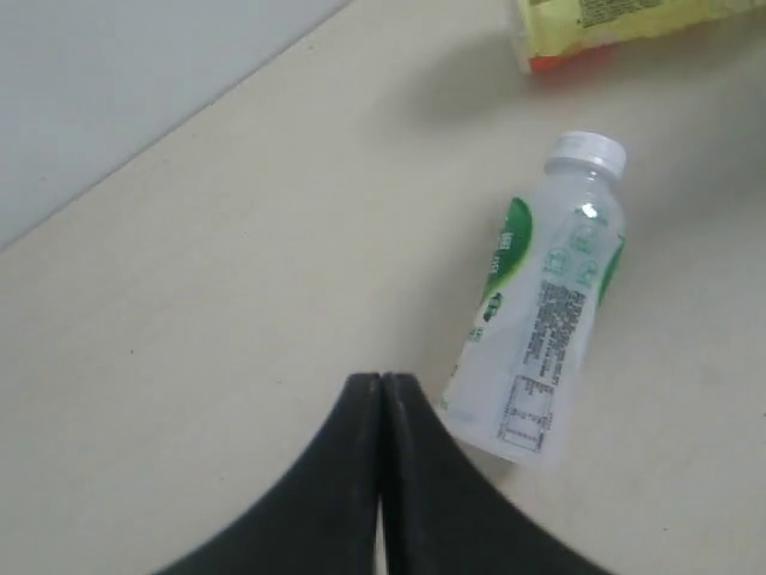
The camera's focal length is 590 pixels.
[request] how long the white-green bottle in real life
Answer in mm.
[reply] approx. 174 mm
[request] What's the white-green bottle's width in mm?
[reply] approx. 55 mm
